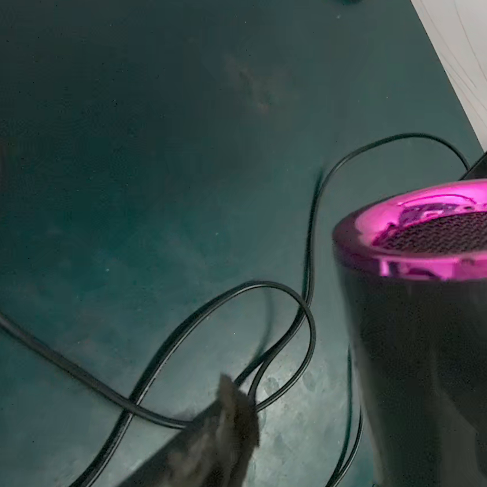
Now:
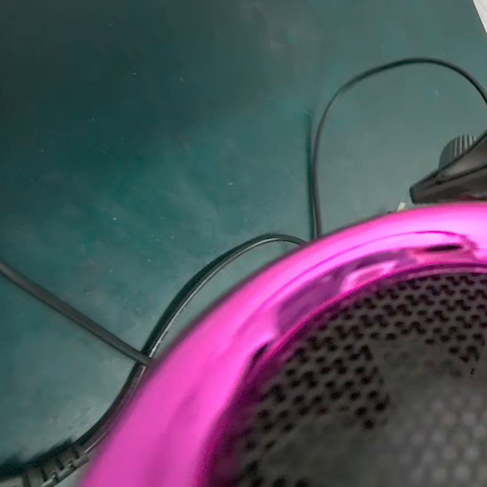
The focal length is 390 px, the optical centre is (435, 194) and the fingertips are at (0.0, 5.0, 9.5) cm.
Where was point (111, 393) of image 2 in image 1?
[98, 442]
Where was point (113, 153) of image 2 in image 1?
[110, 208]
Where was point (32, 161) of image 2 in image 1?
[35, 217]
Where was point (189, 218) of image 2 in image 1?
[178, 267]
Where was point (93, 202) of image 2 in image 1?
[90, 255]
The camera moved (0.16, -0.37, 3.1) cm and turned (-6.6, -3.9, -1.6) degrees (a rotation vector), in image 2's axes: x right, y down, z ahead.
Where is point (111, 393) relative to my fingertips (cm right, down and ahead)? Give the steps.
Match in image 1: (98, 442)
Lens distortion: small
With the camera's turn undone = (98, 442) rotated by (6.6, 3.9, 1.6) degrees = (154, 364)
Parallax in x = 154 - 111 = 43 px
Pixels from centre = 154 - 435 = -281 px
Depth = (focal length · move right - pixels from centre · move ahead) / parallax = (390 · 0.16 - (-281) · 3.1) / 43 = (62.4 - (-871.1)) / 43 = 933.5 / 43 = 21.7 cm
Right of the camera ≈ -18.1 cm
Down from the camera ≈ 10.4 cm
Offset = (right, down, depth) - fingertips = (-18.1, 10.4, 21.7) - (0.0, 5.0, 9.5) = (-18.1, 5.4, 12.2) cm
Would the fingertips close on that exact spot? no
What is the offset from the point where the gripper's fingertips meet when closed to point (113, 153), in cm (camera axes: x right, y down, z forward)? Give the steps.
Match in image 1: (110, 208)
Lens distortion: small
With the camera's turn undone = (110, 208) rotated by (6.6, 3.9, 1.6) degrees = (152, 155)
Parallax in x = 152 - 113 = 39 px
Pixels from centre = 152 - 435 = -283 px
Depth = (focal length · move right - pixels from centre · move ahead) / parallax = (390 · 0.16 - (-283) · 3.1) / 39 = (62.4 - (-877.3)) / 39 = 939.7 / 39 = 24.1 cm
Right of the camera ≈ -20.0 cm
Down from the camera ≈ -2.3 cm
Offset = (right, down, depth) - fingertips = (-20.0, -2.3, 24.1) - (0.0, 5.0, 9.5) = (-20.0, -7.3, 14.6) cm
Would the fingertips close on that exact spot? no
